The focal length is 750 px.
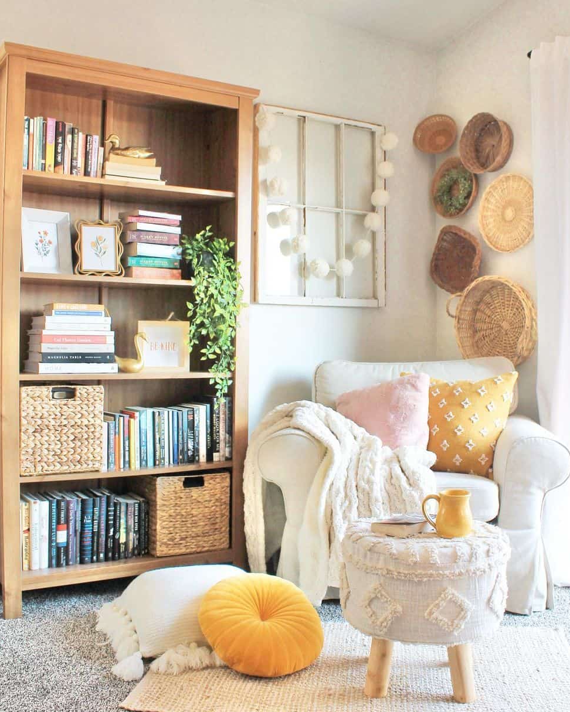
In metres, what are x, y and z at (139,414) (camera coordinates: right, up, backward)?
(-0.56, -0.22, -2.86)

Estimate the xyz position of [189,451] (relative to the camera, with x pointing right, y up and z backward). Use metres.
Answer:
(-0.38, -0.38, -2.96)

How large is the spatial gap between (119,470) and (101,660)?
2.60 ft

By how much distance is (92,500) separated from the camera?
2789 millimetres

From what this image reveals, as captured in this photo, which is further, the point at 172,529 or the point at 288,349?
the point at 288,349

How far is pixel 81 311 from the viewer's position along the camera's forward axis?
2.74 meters

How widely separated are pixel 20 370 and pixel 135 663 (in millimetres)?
1270

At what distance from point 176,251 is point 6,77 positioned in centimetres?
84

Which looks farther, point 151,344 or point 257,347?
point 257,347

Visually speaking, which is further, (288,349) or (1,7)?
(288,349)

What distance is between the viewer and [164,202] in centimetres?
316

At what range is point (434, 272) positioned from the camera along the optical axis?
3851mm

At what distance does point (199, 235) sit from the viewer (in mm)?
2894

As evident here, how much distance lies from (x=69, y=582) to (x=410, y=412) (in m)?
1.40

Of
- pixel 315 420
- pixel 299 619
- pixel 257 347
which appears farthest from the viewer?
pixel 257 347

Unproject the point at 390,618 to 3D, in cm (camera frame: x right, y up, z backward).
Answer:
(26, -64, -181)

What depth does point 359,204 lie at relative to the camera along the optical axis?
3736 mm

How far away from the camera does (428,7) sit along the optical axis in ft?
11.3

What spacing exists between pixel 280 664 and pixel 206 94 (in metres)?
2.08

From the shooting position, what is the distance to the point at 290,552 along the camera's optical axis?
266cm

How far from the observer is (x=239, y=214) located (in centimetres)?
299

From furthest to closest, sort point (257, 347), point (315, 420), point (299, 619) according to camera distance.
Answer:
1. point (257, 347)
2. point (315, 420)
3. point (299, 619)

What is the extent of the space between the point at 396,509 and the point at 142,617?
90 cm
